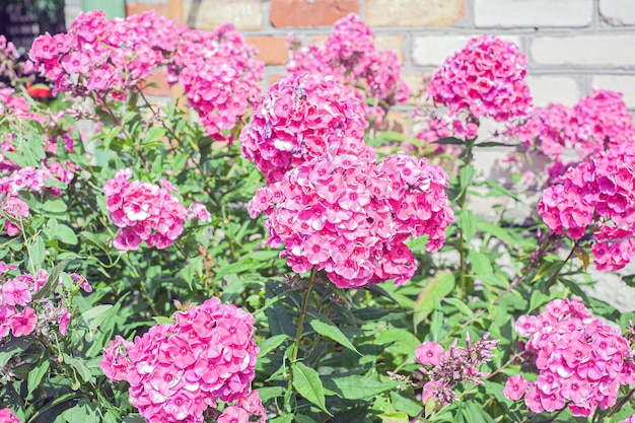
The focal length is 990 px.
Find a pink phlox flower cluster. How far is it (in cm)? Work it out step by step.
Location: (355, 216)
Edge pixels: (252, 216), (450, 210)
Size in pixels = √((450 - 252)² + (216 - 210)²) = 198 px
True size ≈ 22.4 cm
Depth = focal length · true size / size in pixels = 990 · 22.4 / 198 = 112.0 cm
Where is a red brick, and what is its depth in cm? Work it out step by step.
Location: (270, 49)
Edge pixels: (248, 37), (287, 58)
Size in pixels = √((287 - 248)² + (58 - 37)²) = 44 px
True size ≈ 8.5 cm
Depth = focal length · true size / size in pixels = 990 · 8.5 / 44 = 191.2 cm
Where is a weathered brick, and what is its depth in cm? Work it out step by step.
Location: (442, 48)
Edge pixels: (412, 53), (517, 37)
Size in pixels = √((517 - 412)² + (53 - 37)²) = 106 px
True size ≈ 19.2 cm
Depth = focal length · true size / size in pixels = 990 · 19.2 / 106 = 179.3 cm
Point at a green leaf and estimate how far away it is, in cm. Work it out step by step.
Location: (357, 386)
Edge pixels: (325, 386), (398, 385)
Size in pixels = √((398 - 325)² + (386 - 385)²) = 73 px
True size ≈ 9.0 cm
Depth = focal length · true size / size in pixels = 990 · 9.0 / 73 = 122.1 cm
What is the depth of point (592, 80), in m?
1.711
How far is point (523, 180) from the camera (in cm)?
177.6
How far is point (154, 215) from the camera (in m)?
1.282
